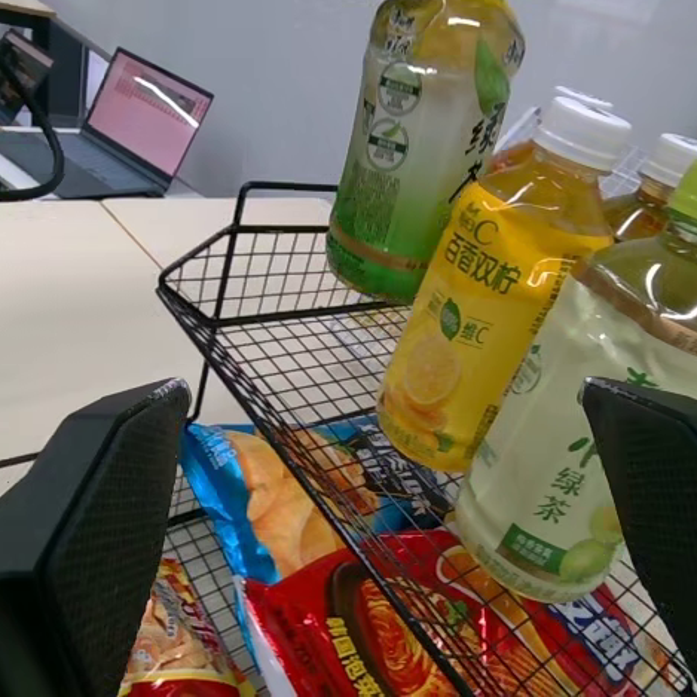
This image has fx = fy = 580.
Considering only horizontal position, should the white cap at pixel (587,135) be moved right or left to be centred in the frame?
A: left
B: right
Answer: A
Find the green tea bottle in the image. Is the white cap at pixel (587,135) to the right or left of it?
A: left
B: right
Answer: B
